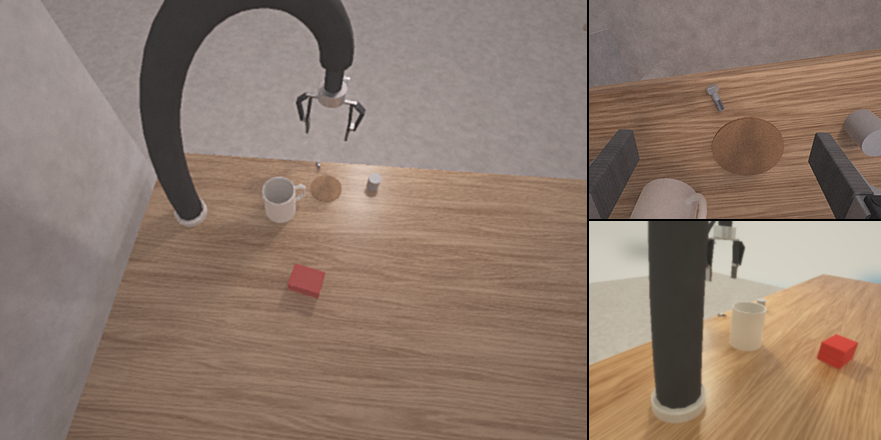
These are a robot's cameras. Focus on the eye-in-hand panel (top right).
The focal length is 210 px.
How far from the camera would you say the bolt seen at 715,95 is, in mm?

231 mm or so.

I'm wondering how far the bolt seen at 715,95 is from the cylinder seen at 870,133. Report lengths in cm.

Roughly 16.4 cm.

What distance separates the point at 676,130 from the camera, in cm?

I'd say 26.4 cm.

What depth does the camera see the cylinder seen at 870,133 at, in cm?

The depth is 22.2 cm.

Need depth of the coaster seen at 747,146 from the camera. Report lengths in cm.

Estimated at 27.3 cm.

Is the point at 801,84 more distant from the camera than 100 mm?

Yes.

